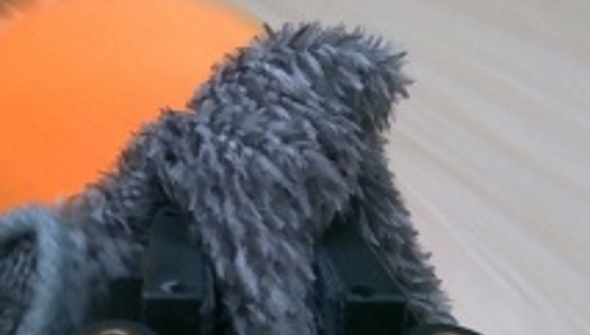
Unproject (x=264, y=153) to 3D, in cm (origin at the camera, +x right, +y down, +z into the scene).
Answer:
(-0.5, -0.2, 8.5)

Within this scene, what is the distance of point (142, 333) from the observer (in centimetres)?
6.7

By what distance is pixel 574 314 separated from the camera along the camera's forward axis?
0.705 ft

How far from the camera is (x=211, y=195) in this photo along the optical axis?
8.2 centimetres

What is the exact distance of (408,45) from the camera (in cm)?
35.5

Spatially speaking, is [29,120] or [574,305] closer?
[29,120]

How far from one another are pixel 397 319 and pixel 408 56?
287 millimetres

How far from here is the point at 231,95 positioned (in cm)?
9.1

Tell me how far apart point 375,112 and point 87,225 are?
0.048m

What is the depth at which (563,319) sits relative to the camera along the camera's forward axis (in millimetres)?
213

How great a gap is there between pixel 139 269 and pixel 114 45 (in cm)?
5.0

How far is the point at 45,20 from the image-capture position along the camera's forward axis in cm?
11.9

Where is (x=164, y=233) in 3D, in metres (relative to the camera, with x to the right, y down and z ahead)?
(-0.018, 0.009, 0.082)

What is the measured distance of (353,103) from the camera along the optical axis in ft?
0.313

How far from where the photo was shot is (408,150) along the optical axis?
11.10 inches

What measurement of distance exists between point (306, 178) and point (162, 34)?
0.173 ft

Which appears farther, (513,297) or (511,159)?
(511,159)

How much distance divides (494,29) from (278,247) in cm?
32.0

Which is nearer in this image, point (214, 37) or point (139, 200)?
point (139, 200)

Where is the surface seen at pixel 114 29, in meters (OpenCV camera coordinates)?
(-0.036, -0.028, 0.119)

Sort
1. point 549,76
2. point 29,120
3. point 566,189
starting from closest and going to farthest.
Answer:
point 29,120 → point 566,189 → point 549,76

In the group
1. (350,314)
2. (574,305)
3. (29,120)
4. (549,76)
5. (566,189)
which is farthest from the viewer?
(549,76)

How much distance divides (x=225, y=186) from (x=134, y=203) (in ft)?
0.054
